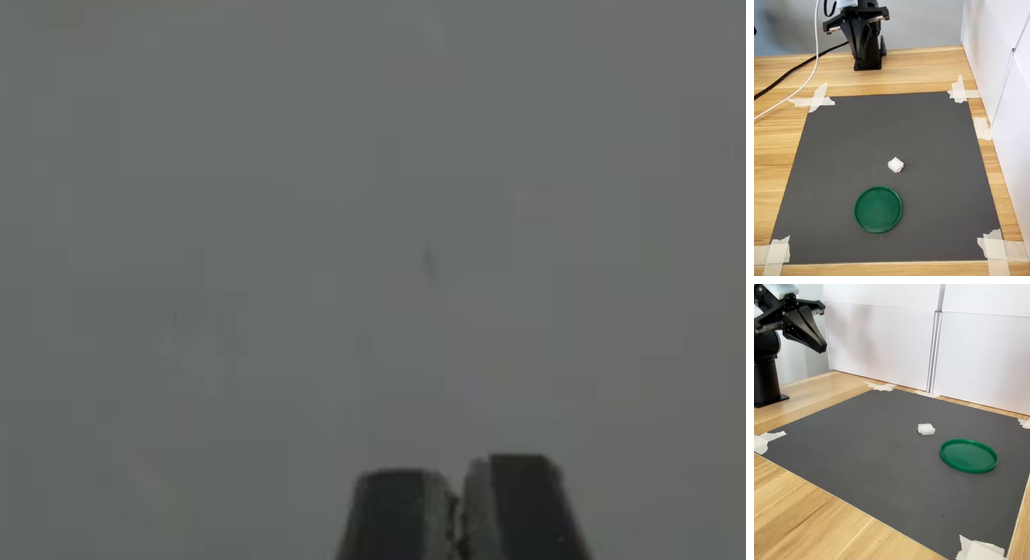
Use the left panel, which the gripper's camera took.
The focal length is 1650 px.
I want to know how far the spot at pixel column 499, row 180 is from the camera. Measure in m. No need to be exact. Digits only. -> 0.30
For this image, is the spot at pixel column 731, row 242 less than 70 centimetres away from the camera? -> yes
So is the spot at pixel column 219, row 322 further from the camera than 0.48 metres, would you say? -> no
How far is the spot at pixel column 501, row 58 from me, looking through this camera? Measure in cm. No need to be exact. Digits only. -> 31
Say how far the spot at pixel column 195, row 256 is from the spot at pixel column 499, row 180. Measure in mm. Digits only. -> 59
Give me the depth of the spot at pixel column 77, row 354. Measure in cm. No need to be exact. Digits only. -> 31
